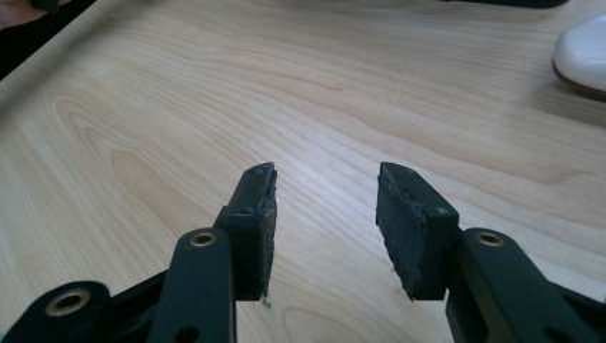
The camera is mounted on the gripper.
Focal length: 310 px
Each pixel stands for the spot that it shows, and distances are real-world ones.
The Euclidean distance from the spot at pixel (400, 293) to the spot at pixel (586, 206) measures 3.4 in.
The Euclidean distance from the spot at pixel (470, 27) to the spot at pixel (183, 203) measures 8.7 in.
The Euclidean distance from the spot at pixel (113, 157) to the spot at pixel (466, 25) measures 11.1 in.
The spot at pixel (382, 256) lies at roughly 5.8 in from the camera.
The distance from the camera to the spot at pixel (113, 157) comes out to 10.0 in.
The camera depth at the spot at pixel (586, 206) is 5.1 in.
